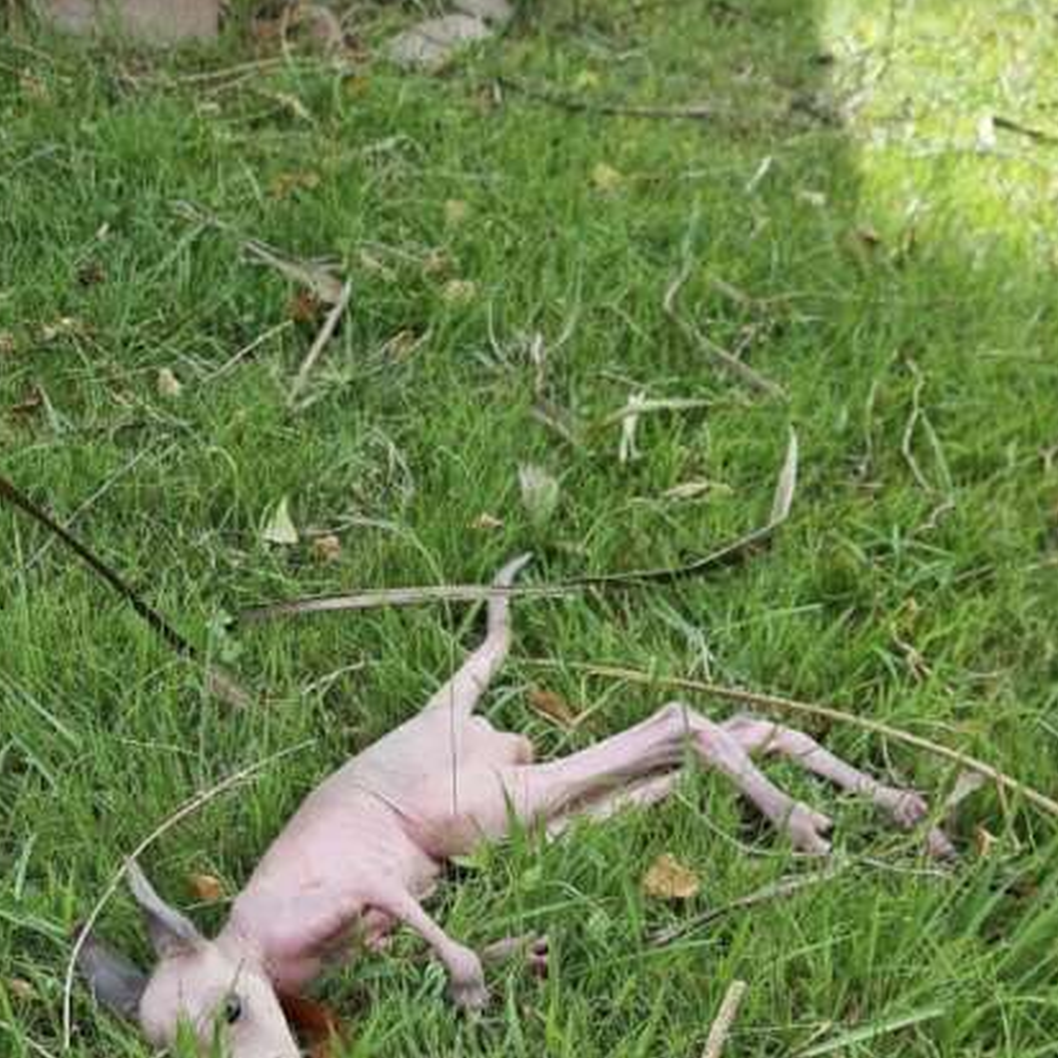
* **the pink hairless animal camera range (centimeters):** 94
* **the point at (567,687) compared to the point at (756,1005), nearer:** point at (756,1005)
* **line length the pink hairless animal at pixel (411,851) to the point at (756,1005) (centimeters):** 15
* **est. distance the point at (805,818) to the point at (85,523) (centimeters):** 39
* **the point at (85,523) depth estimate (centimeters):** 116
